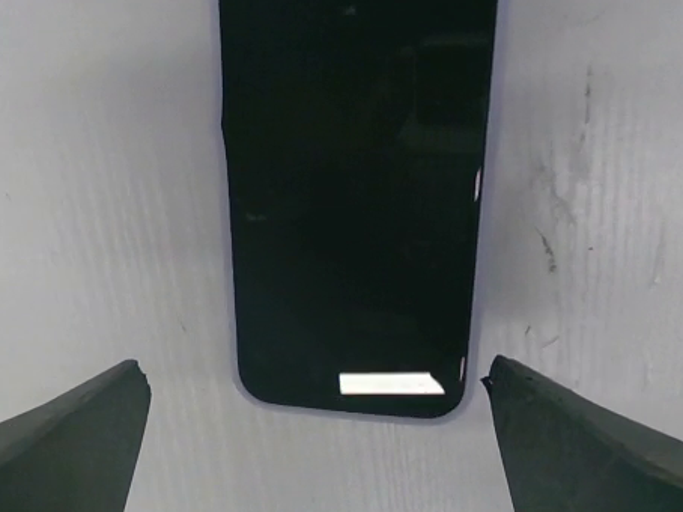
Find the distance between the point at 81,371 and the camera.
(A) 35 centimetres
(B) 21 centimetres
B
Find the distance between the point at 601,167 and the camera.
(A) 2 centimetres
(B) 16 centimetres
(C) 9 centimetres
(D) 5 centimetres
B
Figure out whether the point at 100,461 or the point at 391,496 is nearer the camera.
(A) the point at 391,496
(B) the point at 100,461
B
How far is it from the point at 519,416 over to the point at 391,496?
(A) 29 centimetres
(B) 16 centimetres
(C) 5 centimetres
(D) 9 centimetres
D
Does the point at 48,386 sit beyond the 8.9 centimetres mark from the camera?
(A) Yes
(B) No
A
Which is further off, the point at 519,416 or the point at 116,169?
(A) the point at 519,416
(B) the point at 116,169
B
